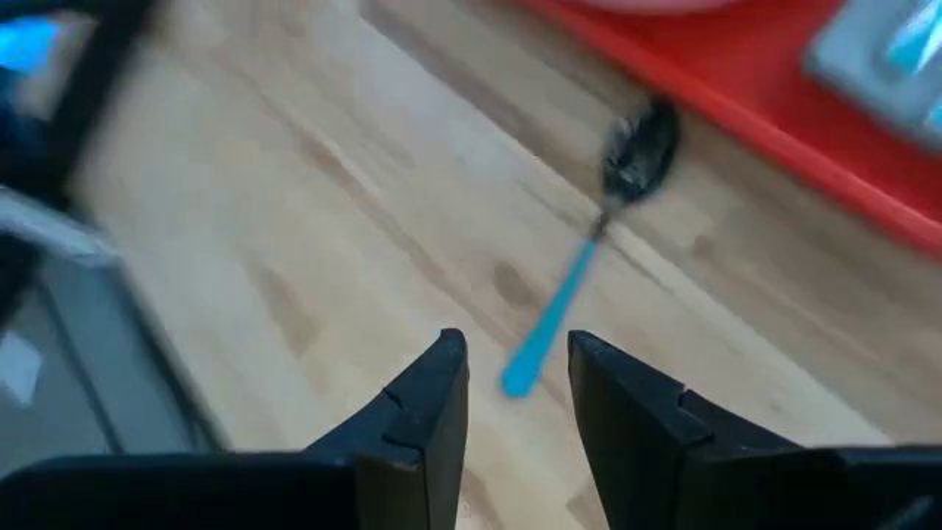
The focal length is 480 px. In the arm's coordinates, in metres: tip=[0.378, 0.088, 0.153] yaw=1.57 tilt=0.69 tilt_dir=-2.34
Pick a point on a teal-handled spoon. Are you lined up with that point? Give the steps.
Teal-handled spoon: at (639, 152)
Where the gripper would land if it went straight down: (658, 331)
Offset right in the image ~ -0.005 m
Offset up in the image ~ 0.094 m
Image right, in the arm's axes = (cos(yaw), sin(yaw)) = (cos(1.57), sin(1.57)) = (0.001, 1.000)
Image up, in the arm's axes = (-sin(yaw), cos(yaw)) = (-1.000, 0.001)
Move = offset right * image right + offset up * image up = -0.005 * (0.001, 1.000) + 0.094 * (-1.000, 0.001) = (-0.094, -0.005) m
New position = tip + move = (0.378, 0.088) + (-0.094, -0.005) = (0.284, 0.083) m
Length of the move = sqrt((-0.094)**2 + (-0.005)**2) = 0.094 m
Lined up (within 0.02 m)? 0.094 >= 0.02, so no
